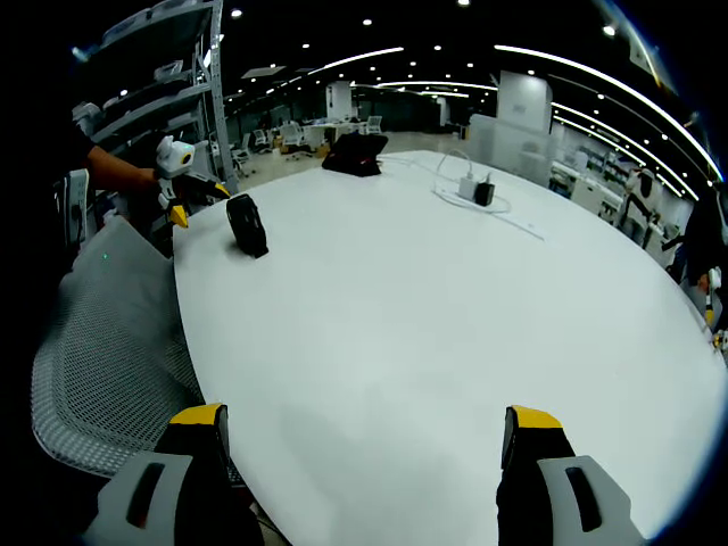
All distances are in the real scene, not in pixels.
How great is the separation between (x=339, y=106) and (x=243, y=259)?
621.4cm

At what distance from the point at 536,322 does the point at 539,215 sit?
0.380 meters

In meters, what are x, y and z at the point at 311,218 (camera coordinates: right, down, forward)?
(-0.101, -0.128, 0.422)

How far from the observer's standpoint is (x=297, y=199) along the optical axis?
50.4cm

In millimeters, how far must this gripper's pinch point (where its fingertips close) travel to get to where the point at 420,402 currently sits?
76

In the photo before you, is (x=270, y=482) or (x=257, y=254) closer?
(x=270, y=482)

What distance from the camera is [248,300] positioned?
10.67 inches

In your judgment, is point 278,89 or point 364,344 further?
point 278,89

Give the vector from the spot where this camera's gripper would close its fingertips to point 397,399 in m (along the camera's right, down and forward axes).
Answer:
(0.022, 0.031, 0.059)

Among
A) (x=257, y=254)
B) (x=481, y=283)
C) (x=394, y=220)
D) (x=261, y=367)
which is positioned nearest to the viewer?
(x=261, y=367)

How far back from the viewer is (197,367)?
202mm

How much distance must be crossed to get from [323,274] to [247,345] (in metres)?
0.129

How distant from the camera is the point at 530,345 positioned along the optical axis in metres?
0.211

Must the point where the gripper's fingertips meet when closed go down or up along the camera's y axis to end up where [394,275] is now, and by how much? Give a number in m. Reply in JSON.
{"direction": "up", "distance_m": 0.077}

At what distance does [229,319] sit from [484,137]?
1.312 metres

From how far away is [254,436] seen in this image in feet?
0.510

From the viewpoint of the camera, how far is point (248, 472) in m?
0.133

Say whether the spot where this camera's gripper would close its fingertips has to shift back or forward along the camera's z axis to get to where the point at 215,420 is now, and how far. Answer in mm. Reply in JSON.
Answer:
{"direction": "back", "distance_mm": 42}

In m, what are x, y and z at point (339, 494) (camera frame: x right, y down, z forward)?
(-0.019, 0.147, 0.125)

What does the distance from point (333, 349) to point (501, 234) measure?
1.148ft

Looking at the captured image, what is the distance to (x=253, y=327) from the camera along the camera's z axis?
0.242 m

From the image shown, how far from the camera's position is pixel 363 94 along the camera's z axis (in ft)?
14.861

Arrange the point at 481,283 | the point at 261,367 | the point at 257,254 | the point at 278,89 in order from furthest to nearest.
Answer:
the point at 278,89, the point at 257,254, the point at 481,283, the point at 261,367

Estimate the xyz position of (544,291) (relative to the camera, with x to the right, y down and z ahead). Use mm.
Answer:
(247, 4, 268)

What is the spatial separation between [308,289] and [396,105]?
20.886 ft

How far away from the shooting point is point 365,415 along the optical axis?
0.572 ft

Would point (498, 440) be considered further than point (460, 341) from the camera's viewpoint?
No
